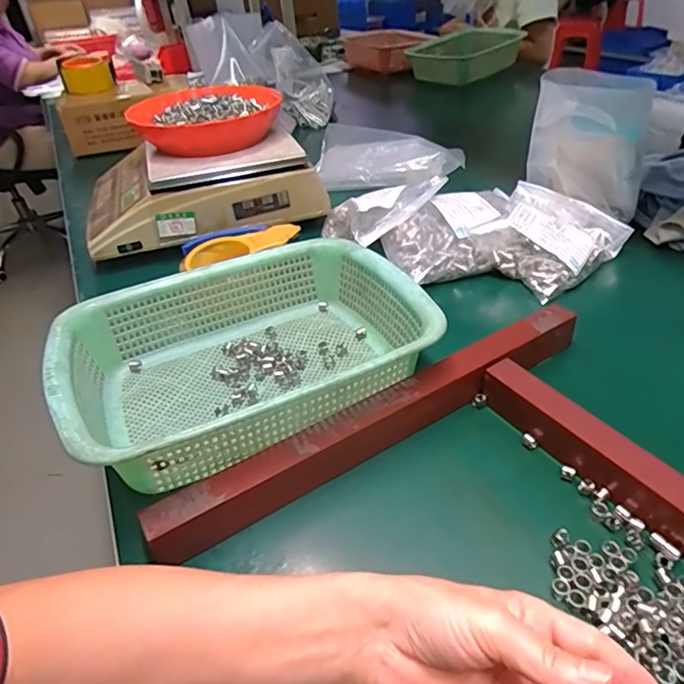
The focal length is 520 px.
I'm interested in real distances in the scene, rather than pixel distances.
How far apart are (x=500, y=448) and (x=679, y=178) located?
490 millimetres

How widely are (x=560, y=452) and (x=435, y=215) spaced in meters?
0.369

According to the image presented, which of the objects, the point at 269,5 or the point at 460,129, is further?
the point at 269,5

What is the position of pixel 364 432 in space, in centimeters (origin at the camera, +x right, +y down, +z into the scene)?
(1.7, 6.8, 39.1)

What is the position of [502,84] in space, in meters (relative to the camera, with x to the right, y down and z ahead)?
(0.411, -0.659, 1.307)

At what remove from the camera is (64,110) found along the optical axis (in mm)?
1074

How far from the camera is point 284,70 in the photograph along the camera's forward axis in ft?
3.778

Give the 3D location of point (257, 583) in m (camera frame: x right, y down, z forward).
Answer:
(-0.045, 0.128, 0.278)

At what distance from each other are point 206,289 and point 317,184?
0.915 feet

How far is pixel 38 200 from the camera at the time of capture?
7.704ft

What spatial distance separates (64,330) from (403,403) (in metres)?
0.290

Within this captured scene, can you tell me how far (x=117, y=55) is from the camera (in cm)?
209.5

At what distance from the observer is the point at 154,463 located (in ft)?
1.145

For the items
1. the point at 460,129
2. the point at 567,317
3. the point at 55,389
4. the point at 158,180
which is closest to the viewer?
the point at 55,389

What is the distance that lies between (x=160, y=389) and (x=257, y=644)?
0.278 metres

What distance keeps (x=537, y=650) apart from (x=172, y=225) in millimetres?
619

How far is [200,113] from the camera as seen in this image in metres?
0.701

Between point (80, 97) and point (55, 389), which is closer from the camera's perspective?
point (55, 389)

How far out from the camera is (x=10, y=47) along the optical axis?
2270 millimetres

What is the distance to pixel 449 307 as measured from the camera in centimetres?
61.7

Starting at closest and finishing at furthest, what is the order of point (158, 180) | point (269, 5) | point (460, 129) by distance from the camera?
point (158, 180), point (460, 129), point (269, 5)

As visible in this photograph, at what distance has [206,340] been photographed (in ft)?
1.743

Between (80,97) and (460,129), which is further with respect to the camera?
(460,129)
